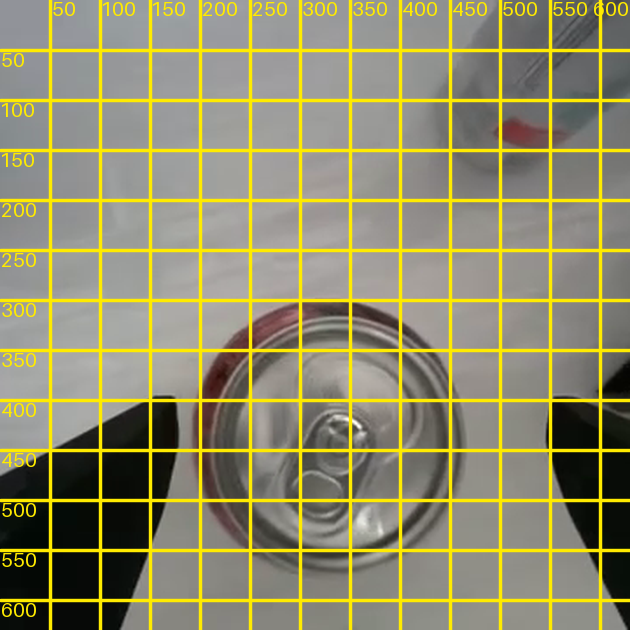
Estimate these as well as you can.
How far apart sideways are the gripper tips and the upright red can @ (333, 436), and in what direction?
0.2 in to the left
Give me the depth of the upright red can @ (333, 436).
4.5 in
